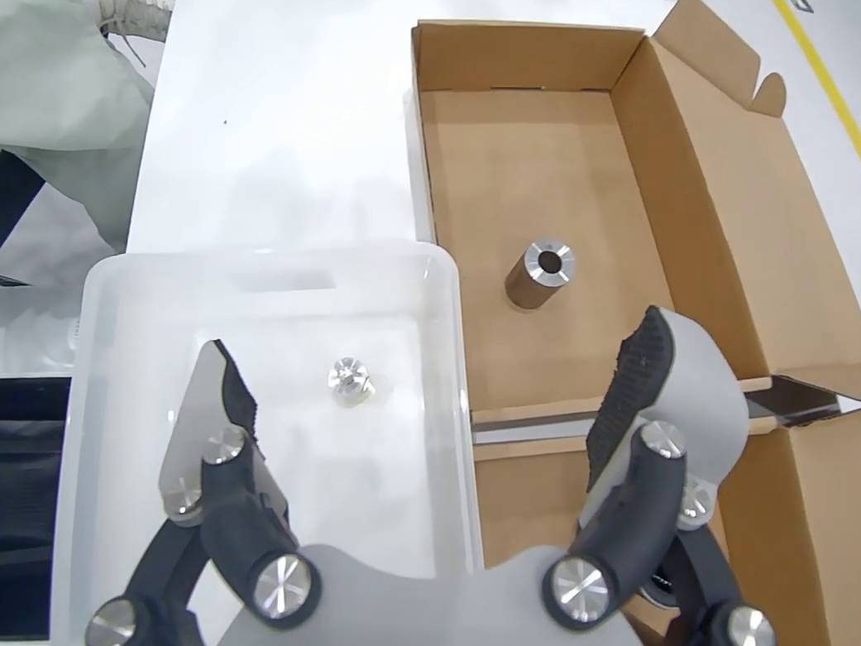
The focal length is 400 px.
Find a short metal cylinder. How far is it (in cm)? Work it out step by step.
Location: (542, 270)
Edges: (511, 301), (567, 245)
Size in the image = √((567 − 511)² + (301 − 245)²) = 79 px
Real size ≈ 6.1 cm
Distance = focal length × real size / size in the image = 400 × 6.1 / 79 = 30.9 cm
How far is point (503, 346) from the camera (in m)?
0.312
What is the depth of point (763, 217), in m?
0.347
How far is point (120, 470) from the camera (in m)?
0.257
